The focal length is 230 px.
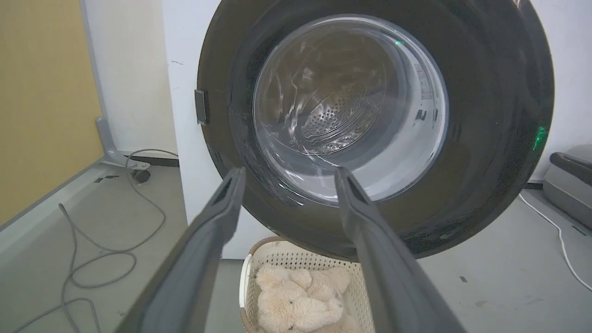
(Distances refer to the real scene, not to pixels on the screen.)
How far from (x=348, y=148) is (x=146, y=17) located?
84.0 centimetres

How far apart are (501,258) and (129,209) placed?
1.347m

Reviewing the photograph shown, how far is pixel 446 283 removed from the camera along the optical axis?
0.666m

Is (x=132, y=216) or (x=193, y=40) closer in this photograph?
(x=193, y=40)

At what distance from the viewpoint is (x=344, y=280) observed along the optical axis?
0.562 meters

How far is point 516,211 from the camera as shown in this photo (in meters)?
1.024

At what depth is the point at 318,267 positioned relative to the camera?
592 mm

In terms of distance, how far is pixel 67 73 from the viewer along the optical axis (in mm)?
720

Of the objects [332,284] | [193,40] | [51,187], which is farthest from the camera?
[51,187]

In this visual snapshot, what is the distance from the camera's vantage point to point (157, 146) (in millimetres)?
1021

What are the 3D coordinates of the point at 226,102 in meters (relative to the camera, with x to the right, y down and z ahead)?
(-0.119, -0.105, 0.394)

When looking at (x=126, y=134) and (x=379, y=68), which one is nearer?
(x=379, y=68)

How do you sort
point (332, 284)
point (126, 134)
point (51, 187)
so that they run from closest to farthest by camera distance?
point (332, 284) → point (51, 187) → point (126, 134)

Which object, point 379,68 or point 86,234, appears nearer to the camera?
point 379,68

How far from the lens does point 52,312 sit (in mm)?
483

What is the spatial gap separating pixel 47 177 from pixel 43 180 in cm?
1.5

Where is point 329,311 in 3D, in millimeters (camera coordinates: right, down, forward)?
(69, 292, 440)

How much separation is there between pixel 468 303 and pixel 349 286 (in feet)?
1.191

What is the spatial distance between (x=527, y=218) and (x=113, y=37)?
188.8 centimetres

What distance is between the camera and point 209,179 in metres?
0.501

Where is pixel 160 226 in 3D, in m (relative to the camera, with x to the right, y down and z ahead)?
(-0.449, 0.216, 0.750)

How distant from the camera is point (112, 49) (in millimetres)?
810

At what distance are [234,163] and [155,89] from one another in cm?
70.9
